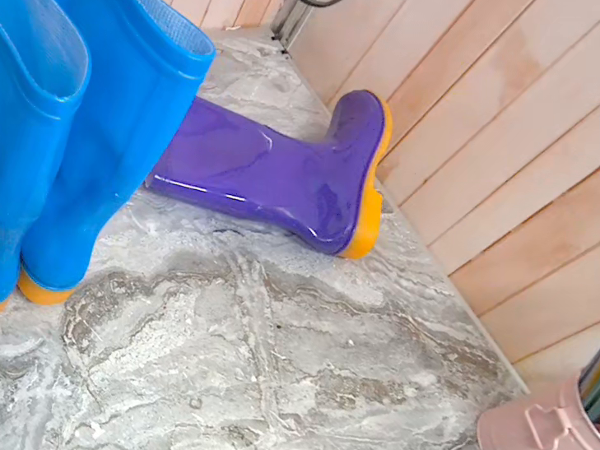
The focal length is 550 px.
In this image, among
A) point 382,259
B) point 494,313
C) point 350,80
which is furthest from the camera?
point 350,80

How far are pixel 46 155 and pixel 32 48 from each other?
58 millimetres

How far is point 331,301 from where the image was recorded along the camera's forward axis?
0.694m

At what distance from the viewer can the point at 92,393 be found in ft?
1.505

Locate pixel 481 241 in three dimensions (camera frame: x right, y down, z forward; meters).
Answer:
(0.222, 0.029, 0.876)

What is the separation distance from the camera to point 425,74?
0.880 meters

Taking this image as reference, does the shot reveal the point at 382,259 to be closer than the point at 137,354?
No

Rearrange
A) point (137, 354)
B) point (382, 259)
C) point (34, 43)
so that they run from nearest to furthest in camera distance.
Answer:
point (34, 43)
point (137, 354)
point (382, 259)

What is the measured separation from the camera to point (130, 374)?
49.2cm

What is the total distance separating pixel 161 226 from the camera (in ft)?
2.013

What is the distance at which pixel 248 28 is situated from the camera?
0.921 meters

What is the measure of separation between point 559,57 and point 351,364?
39.9 centimetres

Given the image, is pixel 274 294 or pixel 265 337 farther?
pixel 274 294

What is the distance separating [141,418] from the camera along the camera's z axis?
1.558ft

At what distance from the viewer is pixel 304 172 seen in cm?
71.2

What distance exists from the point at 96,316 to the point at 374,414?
315mm

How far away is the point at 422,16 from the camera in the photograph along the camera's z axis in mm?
869

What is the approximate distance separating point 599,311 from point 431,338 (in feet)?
0.647

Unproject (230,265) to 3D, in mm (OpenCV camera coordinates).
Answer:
(-78, 42, 638)

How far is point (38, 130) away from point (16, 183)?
0.049 meters

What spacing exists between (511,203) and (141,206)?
1.571 ft

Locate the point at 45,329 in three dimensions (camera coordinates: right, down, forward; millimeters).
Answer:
(-227, 87, 466)

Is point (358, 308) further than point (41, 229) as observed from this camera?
Yes
